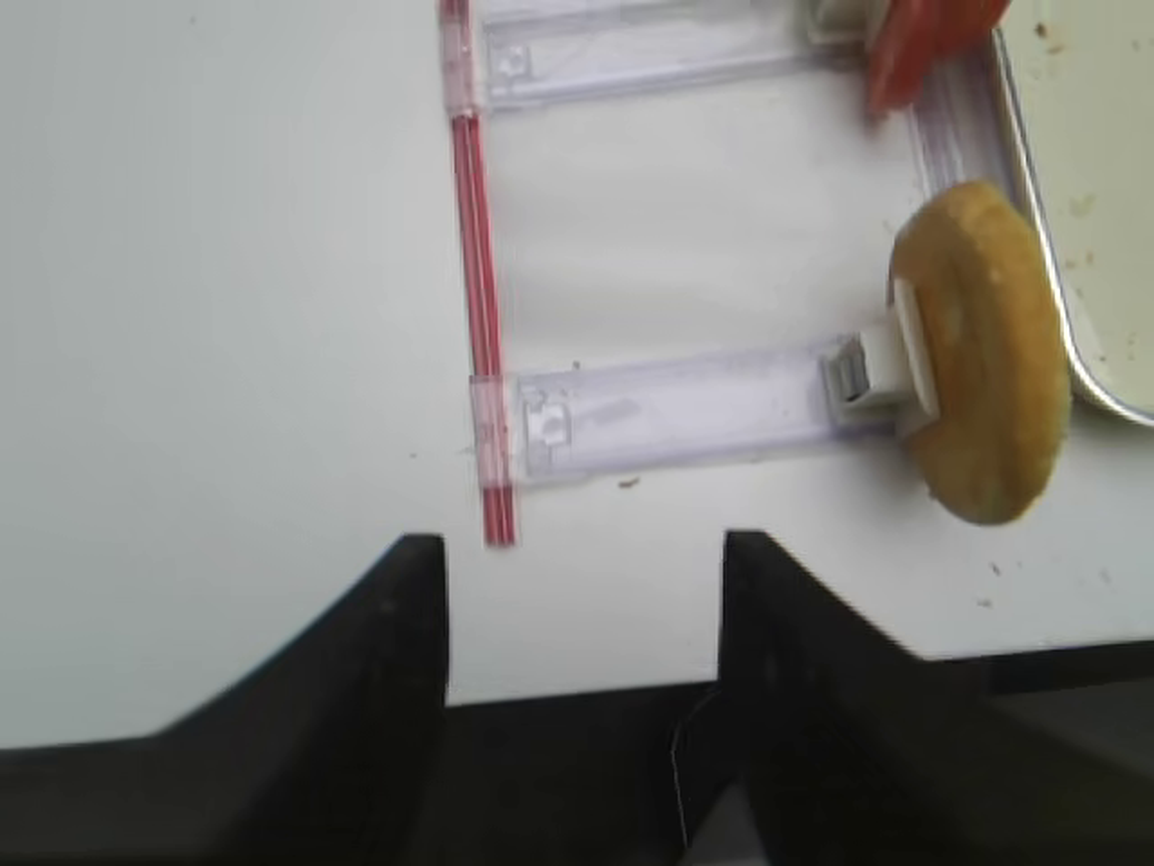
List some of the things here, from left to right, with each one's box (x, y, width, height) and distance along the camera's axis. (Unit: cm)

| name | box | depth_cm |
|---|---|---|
| red object | [442, 0, 74, 547] | 32.5 |
| clear plastic strip | [472, 339, 422, 150] | 30.2 |
| clear plastic strip | [478, 0, 384, 112] | 33.1 |
| white plastic clip | [826, 280, 113, 157] | 25.5 |
| red object | [867, 0, 143, 117] | 27.2 |
| brown oval sponge | [891, 182, 180, 343] | 21.6 |
| metal tray | [988, 4, 166, 422] | 29.5 |

